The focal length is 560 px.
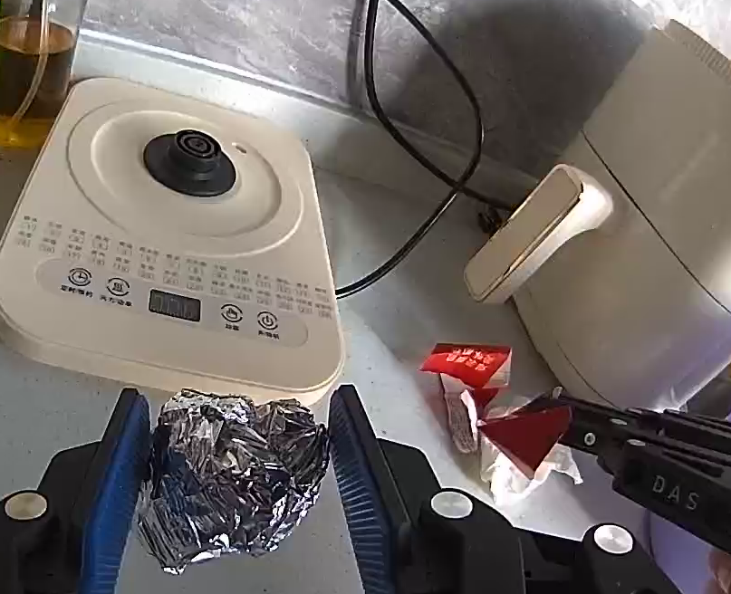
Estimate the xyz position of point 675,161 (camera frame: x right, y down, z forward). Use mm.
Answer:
(207, -81, 316)

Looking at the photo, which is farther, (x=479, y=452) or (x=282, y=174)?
(x=282, y=174)

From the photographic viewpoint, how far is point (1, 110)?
259 millimetres

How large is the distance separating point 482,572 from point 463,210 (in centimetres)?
44.9

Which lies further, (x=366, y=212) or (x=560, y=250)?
(x=366, y=212)

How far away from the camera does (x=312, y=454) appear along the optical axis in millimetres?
114

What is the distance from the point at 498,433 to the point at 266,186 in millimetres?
197

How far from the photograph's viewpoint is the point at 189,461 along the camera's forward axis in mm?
103

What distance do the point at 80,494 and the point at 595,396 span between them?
14.63 inches

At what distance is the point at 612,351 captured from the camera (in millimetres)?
361

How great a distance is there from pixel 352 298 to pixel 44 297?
190mm

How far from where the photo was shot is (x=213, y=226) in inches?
11.19

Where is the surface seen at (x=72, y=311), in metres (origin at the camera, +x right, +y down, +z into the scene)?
(-0.119, 0.007, 0.207)

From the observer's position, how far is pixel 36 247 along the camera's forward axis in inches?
8.45

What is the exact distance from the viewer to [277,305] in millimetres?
271

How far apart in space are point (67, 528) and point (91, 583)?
1.0 centimetres

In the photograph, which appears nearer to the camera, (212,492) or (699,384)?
(212,492)

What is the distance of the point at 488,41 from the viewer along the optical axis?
39.9 centimetres

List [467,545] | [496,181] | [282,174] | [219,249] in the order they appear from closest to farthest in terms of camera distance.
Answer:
[467,545]
[219,249]
[282,174]
[496,181]

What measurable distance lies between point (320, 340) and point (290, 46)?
0.223 meters

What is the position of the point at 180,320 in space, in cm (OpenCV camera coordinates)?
(-8.0, 1.1, 23.4)

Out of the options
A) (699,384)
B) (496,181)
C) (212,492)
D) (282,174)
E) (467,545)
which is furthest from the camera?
(496,181)

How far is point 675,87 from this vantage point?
315 mm
